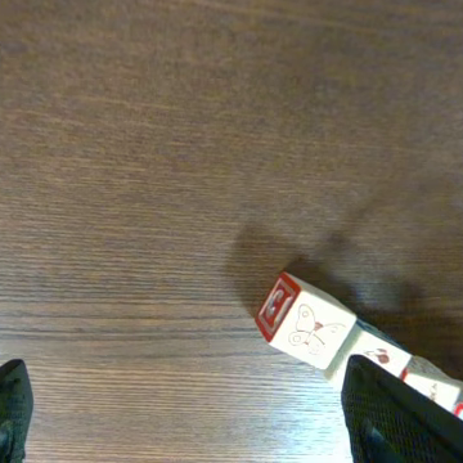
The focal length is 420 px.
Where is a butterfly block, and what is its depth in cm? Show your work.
Pixel: (305, 322)
Edges: (266, 300), (341, 344)
Span in pixels = √((341 - 266)² + (344 - 300)²) = 87 px
Real span ≈ 3.9 cm
Depth = focal length × real span / span in pixels = 420 × 3.9 / 87 = 18.8 cm
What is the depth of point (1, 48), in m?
0.181
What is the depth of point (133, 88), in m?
0.189
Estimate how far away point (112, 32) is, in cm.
18.4
